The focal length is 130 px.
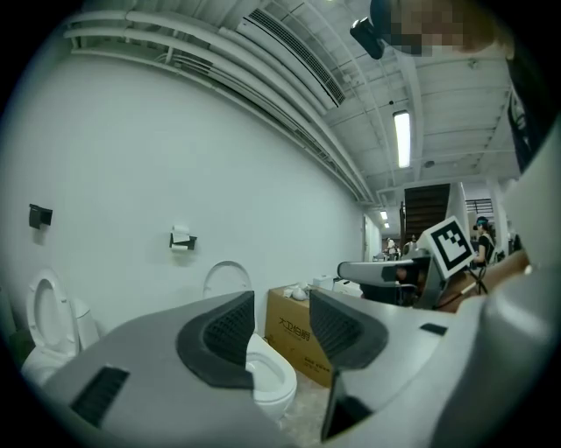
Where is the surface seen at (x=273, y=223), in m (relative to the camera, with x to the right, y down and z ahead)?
(-0.114, -0.016, 1.380)

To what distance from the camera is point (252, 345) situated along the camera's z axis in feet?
2.164

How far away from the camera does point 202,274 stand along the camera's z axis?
0.869 m

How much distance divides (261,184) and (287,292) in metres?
1.093

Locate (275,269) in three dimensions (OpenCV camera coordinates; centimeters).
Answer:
(-8.7, 47.9, 136.0)

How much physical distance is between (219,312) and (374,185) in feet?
13.598

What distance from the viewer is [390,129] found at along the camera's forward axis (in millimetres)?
1444

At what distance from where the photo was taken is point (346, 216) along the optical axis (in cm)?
295.9

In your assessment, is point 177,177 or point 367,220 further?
point 367,220

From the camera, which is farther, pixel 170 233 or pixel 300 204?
pixel 300 204

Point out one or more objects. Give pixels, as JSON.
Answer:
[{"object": "bowl", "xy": [266, 372]}]

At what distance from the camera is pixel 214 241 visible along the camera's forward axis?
95.4cm

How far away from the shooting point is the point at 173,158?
2.433ft

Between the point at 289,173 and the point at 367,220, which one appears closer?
the point at 289,173

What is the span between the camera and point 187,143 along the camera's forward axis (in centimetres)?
80.5

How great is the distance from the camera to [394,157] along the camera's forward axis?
1945 millimetres

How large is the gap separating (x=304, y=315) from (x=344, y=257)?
2143mm

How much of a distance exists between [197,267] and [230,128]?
1.290m
